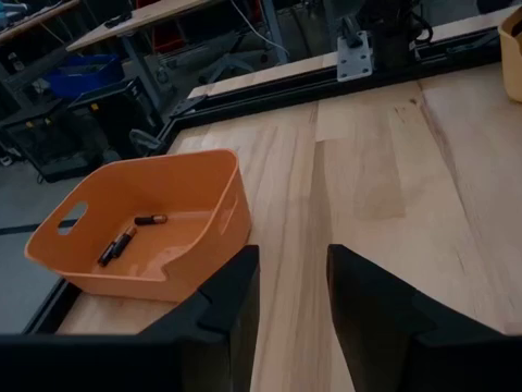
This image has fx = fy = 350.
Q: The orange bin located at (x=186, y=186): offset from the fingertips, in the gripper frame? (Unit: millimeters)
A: Left 94 mm, then down 71 mm, then forward 293 mm
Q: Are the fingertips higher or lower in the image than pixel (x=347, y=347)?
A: Higher
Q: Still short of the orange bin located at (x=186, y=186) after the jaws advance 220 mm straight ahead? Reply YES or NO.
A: YES
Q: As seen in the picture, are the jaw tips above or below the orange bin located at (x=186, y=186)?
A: Below
